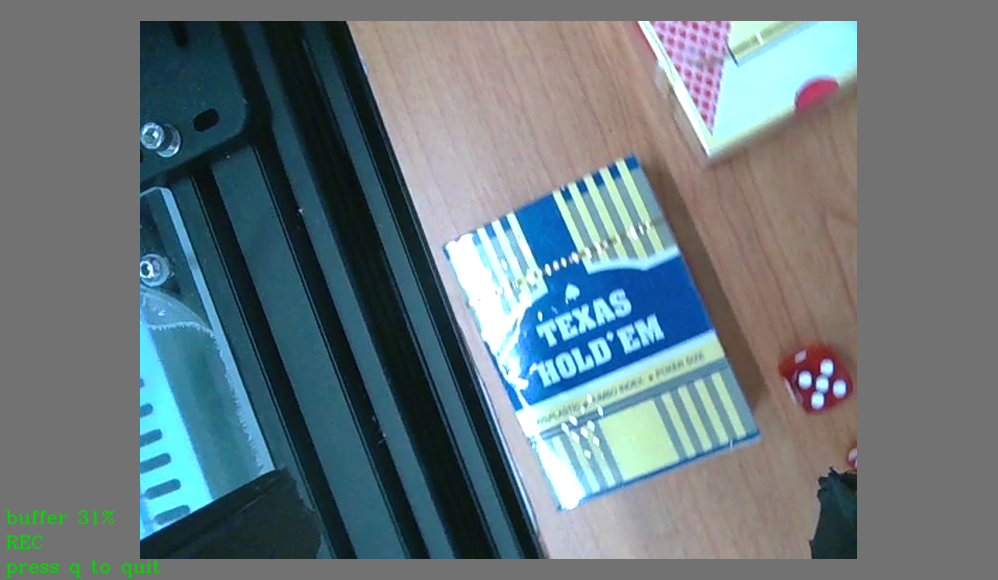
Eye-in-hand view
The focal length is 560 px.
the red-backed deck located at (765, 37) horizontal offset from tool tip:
Right: 5.5 cm
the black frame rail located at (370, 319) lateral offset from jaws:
Left: 7.0 cm
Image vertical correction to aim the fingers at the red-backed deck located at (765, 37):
Up
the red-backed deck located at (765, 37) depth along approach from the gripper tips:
9.6 cm
